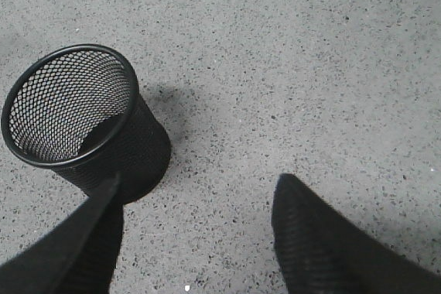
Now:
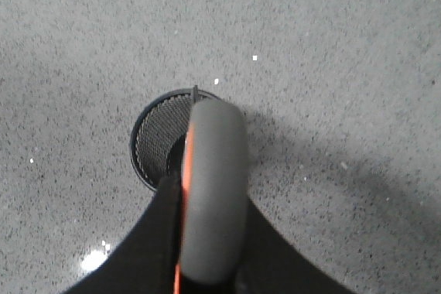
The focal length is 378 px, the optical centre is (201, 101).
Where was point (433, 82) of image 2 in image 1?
[348, 18]
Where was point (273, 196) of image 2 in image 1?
[204, 170]
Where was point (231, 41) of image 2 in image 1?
[137, 25]
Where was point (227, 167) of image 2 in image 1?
moved
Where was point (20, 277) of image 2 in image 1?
out of view
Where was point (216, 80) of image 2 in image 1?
hidden
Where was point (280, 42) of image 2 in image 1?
[188, 15]
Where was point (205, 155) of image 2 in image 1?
moved
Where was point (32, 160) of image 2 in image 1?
out of view
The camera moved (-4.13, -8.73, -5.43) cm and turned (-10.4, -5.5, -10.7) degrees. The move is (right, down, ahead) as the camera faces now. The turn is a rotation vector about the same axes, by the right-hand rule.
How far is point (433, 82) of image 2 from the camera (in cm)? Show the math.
In image 1: (348, 18)
Lens distortion: small
With the camera's turn undone = (348, 18) rotated by (10.4, 5.5, 10.7) degrees = (422, -27)
Disparity in y = -27 − 82 = -109 px
Pixels from centre = -27 − 101 = -128 px
Depth = (focal length × move down − pixels from centre × move ahead) ÷ disparity = (378 × (-8.73) − (-128) × (-5.43)) ÷ (-109) = (-3299.94 − 695.04) ÷ (-109) = -3994.98 ÷ (-109) = 36.7 cm
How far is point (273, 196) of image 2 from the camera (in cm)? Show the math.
In image 1: (204, 170)
Lens distortion: small
With the camera's turn undone = (204, 170) rotated by (10.4, 5.5, 10.7) degrees = (234, 104)
Disparity in y = 104 − 196 = -92 px
Pixels from centre = 104 − 101 = 3 px
Depth = (focal length × move down − pixels from centre × move ahead) ÷ disparity = (378 × (-8.73) − 3 × (-5.43)) ÷ (-92) = (-3299.94 − (-16.29)) ÷ (-92) = -3283.65 ÷ (-92) = 35.7 cm
